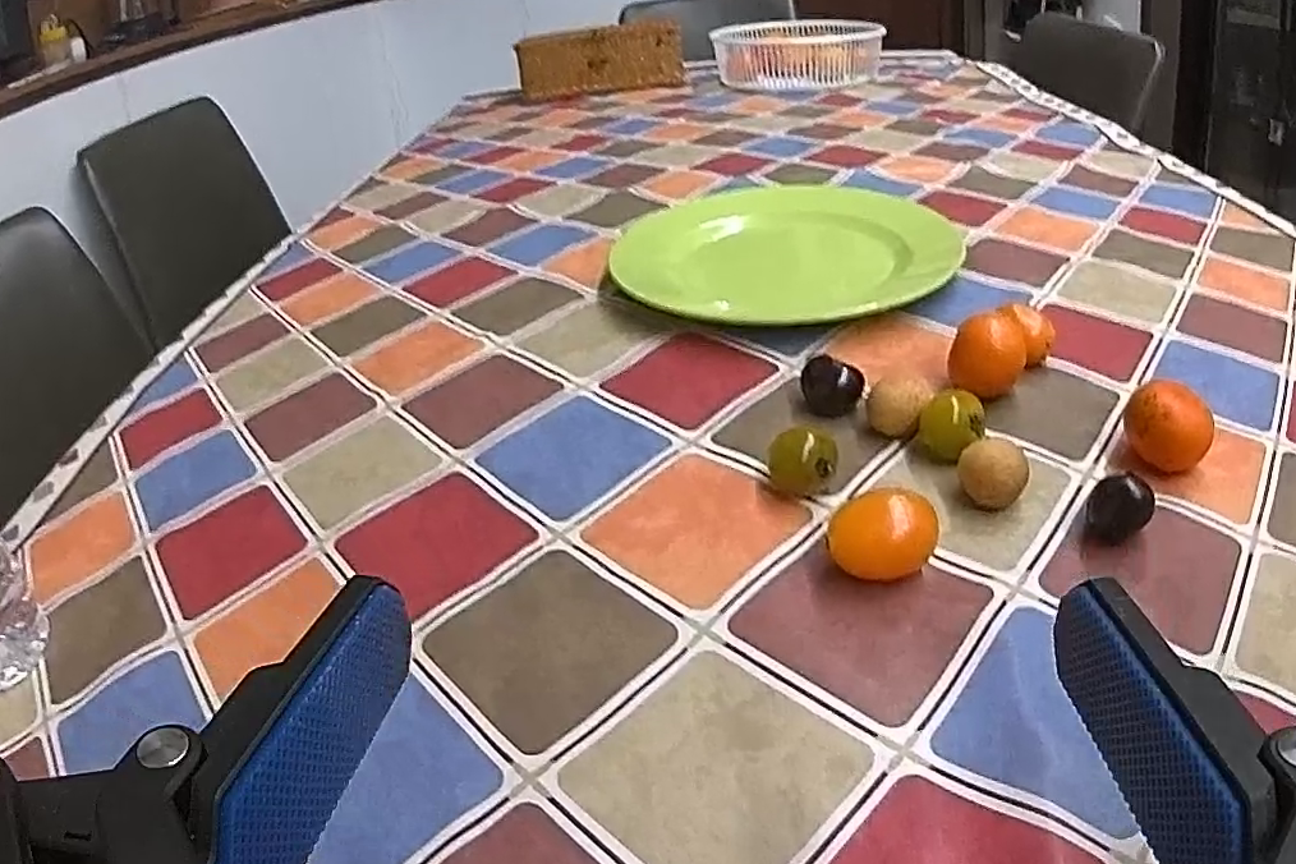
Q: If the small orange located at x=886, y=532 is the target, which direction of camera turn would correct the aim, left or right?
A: Right.
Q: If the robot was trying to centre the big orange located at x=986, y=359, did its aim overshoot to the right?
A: No.
